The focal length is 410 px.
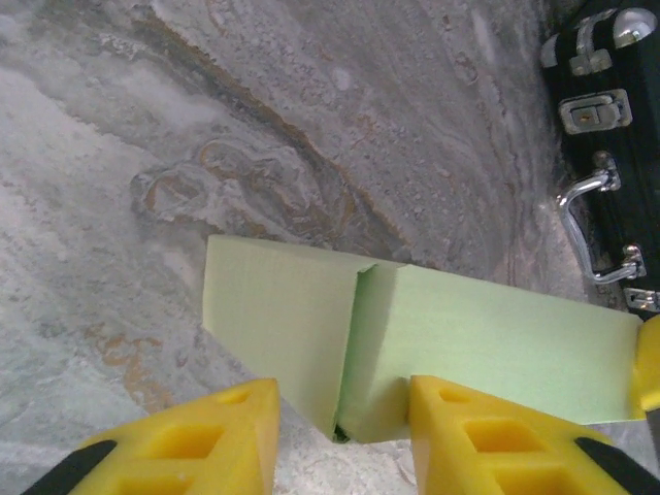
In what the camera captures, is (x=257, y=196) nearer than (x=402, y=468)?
Yes

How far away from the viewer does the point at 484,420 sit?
6.9 centimetres

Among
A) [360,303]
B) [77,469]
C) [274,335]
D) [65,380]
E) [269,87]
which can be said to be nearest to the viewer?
[77,469]

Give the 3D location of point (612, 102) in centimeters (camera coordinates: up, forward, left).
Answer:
(9.3, 25.5, -17.7)

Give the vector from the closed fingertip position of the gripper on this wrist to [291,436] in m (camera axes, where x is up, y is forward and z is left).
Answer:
(-0.058, 0.106, 0.023)

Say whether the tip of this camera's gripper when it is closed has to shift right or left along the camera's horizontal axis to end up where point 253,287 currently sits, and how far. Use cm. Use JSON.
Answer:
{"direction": "left", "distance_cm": 2.7}

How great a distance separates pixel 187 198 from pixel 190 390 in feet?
0.26

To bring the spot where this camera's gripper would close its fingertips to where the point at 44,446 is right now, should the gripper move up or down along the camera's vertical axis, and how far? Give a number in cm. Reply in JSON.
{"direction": "down", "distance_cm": 3.6}

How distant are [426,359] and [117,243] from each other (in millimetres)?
119

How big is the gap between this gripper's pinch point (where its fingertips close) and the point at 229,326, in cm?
6.4

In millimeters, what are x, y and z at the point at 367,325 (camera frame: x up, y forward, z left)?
(-17, 89, -7)

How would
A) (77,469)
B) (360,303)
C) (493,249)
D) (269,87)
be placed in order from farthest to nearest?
(493,249), (269,87), (360,303), (77,469)

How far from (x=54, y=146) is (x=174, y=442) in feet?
0.38

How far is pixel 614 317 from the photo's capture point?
5.81 inches

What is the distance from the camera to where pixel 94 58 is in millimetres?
140

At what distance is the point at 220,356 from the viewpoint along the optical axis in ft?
0.57

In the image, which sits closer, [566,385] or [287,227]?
[566,385]

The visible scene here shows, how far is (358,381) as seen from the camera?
8.8 centimetres

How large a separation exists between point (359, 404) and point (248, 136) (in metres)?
0.13

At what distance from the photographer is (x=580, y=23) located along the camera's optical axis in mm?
254

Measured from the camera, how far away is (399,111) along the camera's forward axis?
0.716 feet

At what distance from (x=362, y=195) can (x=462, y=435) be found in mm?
156

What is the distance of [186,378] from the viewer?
16.8 cm

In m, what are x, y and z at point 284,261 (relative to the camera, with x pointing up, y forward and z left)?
(-0.004, 0.114, 0.014)

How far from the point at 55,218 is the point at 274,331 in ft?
0.29

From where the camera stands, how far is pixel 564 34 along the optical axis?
0.846 feet

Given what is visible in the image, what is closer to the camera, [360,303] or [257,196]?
[360,303]
